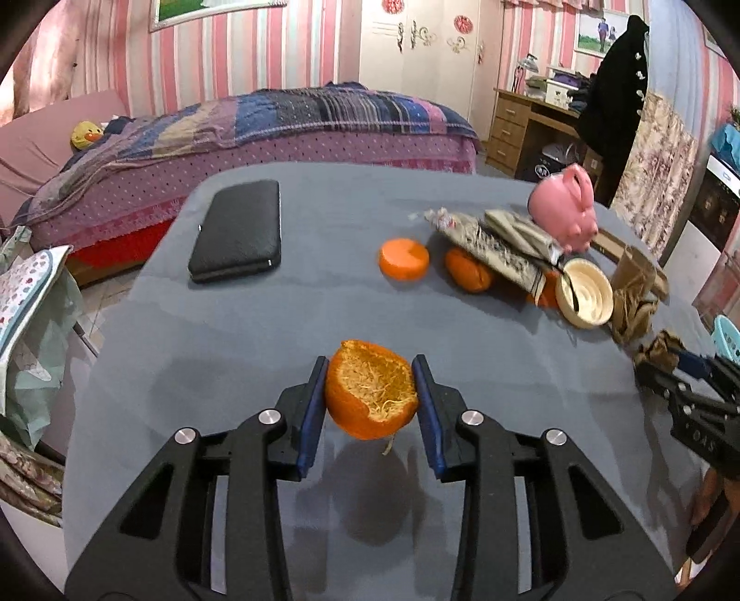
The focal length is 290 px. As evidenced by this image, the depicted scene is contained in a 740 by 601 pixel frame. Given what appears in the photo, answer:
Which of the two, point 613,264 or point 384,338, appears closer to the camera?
point 384,338

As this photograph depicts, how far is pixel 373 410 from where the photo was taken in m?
0.09

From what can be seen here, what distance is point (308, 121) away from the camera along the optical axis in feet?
2.84

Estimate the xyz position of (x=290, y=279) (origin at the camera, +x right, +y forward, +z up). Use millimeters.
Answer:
(-60, 211, 11)

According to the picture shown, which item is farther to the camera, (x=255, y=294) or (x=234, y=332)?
(x=255, y=294)

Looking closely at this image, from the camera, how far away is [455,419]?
0.248 feet

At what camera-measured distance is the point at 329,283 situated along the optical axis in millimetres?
210

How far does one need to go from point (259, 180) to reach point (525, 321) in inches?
13.44

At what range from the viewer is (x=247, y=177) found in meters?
0.34

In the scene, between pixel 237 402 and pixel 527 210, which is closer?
pixel 237 402

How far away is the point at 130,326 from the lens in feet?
0.54

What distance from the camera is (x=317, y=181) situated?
334 millimetres

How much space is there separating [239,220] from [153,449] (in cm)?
20.9

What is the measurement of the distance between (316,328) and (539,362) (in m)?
0.15

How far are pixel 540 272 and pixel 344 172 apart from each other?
275 millimetres

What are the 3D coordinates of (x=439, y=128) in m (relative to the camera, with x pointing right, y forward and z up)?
(0.290, 1.022, 0.689)

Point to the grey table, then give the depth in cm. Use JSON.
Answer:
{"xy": [231, 333], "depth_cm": 17.1}

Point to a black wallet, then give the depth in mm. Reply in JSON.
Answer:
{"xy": [238, 236], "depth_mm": 228}

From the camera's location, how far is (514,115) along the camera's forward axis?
1.77 m
